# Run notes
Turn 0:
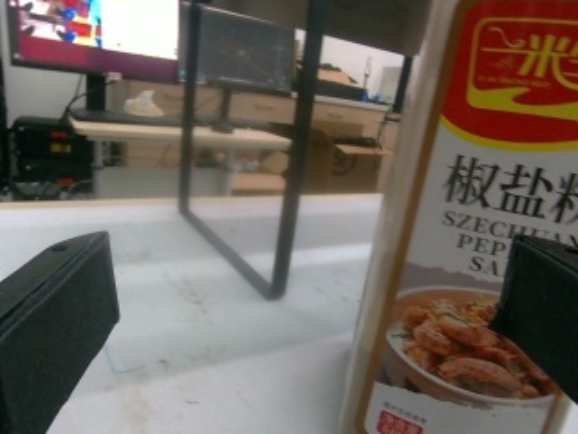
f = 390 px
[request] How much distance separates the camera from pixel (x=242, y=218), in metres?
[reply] That's 0.428 meters.
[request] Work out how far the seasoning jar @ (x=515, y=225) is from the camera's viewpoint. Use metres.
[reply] I'd say 0.114 meters.
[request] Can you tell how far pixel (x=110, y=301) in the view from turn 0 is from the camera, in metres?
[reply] Around 0.091 meters.
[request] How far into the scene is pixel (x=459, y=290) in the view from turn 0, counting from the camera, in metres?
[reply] Somewhere near 0.122 meters.
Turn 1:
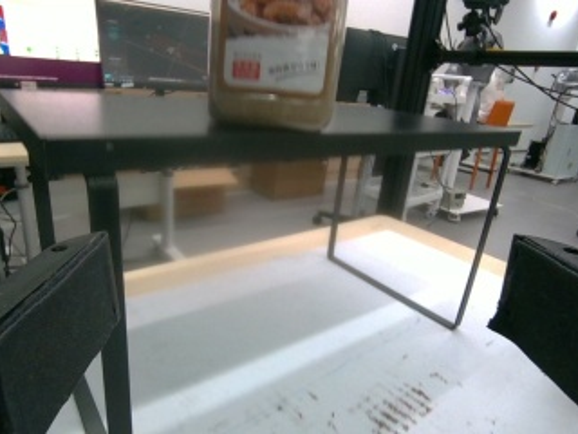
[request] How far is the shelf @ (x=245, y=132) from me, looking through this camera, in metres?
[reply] The camera is 0.189 meters from the shelf @ (x=245, y=132).
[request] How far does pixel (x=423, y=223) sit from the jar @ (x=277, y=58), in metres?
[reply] Best guess: 2.810 meters.
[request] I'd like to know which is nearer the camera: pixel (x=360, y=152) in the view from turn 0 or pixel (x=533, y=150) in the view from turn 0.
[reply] Pixel (x=533, y=150) in the view from turn 0 is nearer.
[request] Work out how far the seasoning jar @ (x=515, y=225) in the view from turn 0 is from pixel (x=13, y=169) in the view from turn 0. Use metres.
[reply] About 2.988 meters.
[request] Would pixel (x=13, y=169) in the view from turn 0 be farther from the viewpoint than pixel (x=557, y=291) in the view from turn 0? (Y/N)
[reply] Y
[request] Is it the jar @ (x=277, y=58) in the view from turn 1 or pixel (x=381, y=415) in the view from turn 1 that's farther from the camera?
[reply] My answer is pixel (x=381, y=415) in the view from turn 1.
